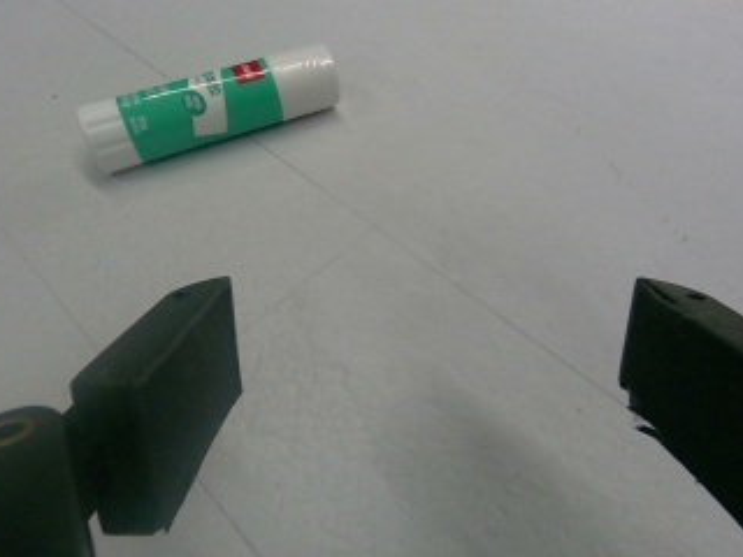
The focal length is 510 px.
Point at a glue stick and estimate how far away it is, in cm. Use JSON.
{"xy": [196, 110], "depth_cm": 18.7}
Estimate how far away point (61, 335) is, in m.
0.155
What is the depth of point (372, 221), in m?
0.179
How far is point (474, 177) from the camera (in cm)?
19.1
